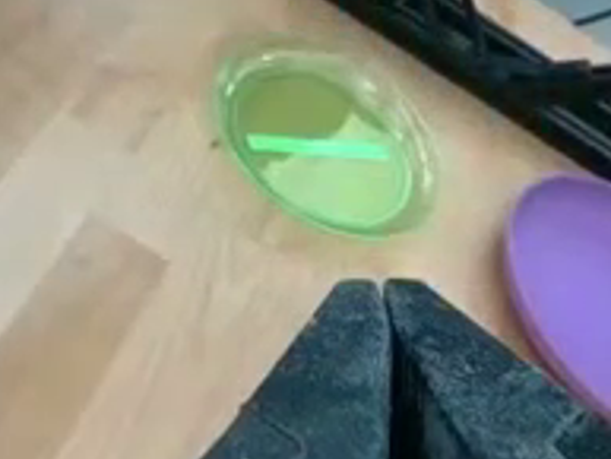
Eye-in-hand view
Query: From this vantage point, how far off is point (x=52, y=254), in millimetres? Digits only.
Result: 495
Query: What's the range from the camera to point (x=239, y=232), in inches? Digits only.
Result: 22.0
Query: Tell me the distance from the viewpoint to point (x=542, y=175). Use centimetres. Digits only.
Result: 72.1
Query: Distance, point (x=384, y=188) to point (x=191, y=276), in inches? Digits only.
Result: 6.3
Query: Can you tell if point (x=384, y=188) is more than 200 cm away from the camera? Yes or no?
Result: No
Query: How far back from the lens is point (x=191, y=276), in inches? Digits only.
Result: 20.8
